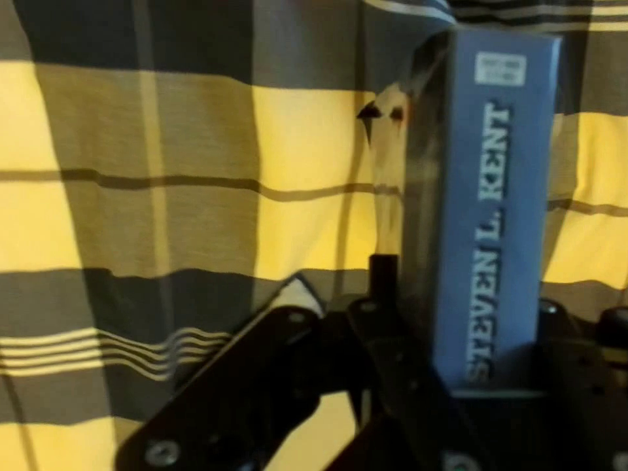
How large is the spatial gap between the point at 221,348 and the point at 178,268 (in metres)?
0.082

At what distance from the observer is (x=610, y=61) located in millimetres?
345

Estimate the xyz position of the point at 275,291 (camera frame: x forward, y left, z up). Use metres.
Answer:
(0.415, 0.033, -0.048)

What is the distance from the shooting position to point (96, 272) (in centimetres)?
39.8

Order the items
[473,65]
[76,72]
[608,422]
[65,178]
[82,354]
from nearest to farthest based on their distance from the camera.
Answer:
[608,422]
[473,65]
[76,72]
[65,178]
[82,354]

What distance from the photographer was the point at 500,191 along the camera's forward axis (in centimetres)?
10.8

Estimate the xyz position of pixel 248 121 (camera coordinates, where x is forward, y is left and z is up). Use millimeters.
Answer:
(347, 47, 82)

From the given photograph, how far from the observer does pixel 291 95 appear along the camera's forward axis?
338 millimetres

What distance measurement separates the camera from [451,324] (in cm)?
11.1

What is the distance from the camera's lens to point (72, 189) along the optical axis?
36.9 centimetres

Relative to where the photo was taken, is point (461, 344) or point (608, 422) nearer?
point (608, 422)

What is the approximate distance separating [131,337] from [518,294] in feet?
1.255

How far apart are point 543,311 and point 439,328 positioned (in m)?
0.034

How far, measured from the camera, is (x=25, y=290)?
0.399 m

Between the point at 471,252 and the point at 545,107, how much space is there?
0.036 metres

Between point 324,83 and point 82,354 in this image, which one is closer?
point 324,83

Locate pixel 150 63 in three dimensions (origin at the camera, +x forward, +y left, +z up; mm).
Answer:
(328, 109, 115)

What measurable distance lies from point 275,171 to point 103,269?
0.537 ft

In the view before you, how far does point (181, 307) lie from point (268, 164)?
0.149 meters

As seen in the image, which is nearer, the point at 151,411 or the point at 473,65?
the point at 473,65

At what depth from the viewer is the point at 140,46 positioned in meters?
0.323

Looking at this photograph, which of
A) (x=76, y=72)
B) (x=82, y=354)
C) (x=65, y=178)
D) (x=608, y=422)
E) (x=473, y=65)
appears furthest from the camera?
(x=82, y=354)

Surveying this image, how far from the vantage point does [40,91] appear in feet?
1.105
